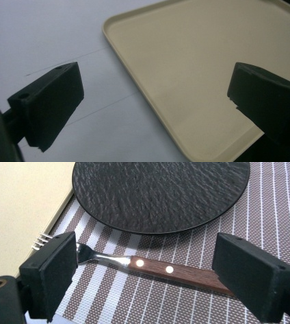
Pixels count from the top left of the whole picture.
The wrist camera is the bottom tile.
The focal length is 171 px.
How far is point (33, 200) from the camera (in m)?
0.239
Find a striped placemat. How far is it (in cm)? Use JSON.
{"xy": [268, 215], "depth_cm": 18.1}
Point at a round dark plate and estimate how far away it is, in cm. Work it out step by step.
Pixel: (158, 180)
Opposite edges: (73, 185), (246, 185)
Apparent span = 246 - 73 = 173 px
Physical span: about 19.4 cm
Distance = focal length * physical span / apparent span = 171 * 19.4 / 173 = 19.2 cm
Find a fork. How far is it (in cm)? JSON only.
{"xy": [151, 266], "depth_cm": 15.7}
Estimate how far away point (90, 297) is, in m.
0.163
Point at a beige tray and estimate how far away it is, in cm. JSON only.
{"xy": [6, 195], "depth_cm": 25.1}
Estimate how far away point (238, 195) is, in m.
0.169
